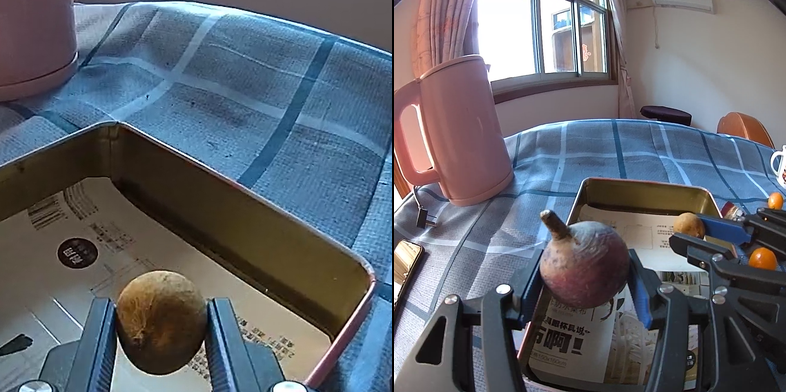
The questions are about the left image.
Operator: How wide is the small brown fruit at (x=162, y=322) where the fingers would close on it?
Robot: 0.024 m
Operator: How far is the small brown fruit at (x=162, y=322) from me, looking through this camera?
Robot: 0.105 m
